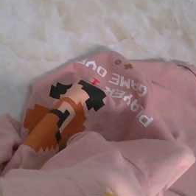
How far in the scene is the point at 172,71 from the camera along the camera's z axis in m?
0.433

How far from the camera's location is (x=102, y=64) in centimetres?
35.3

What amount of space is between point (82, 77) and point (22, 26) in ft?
0.293

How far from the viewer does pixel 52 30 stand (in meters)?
0.345

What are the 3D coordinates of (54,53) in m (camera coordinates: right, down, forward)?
(-0.052, -0.052, 0.339)

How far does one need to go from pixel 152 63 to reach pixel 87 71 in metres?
0.132

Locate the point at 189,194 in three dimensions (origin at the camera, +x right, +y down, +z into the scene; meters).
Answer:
(0.125, 0.133, 0.403)

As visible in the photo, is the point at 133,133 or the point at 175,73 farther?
the point at 175,73

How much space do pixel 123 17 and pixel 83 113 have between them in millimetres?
189

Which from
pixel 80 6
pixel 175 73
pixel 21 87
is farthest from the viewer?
pixel 175 73

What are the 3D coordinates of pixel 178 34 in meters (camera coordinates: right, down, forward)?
(0.138, -0.109, 0.503)

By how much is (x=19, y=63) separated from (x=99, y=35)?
128 mm

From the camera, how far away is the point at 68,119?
0.921ft

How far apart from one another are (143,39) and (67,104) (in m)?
0.211

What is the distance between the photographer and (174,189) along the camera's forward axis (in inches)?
14.97

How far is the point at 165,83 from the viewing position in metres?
0.424

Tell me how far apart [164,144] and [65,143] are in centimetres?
9.2

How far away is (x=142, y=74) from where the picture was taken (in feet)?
1.105

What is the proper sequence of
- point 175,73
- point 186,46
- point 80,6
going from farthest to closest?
point 186,46 → point 175,73 → point 80,6

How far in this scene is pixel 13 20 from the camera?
316mm

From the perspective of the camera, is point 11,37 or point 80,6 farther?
point 80,6

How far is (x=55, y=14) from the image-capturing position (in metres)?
0.354

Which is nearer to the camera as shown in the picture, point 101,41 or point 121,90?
point 121,90
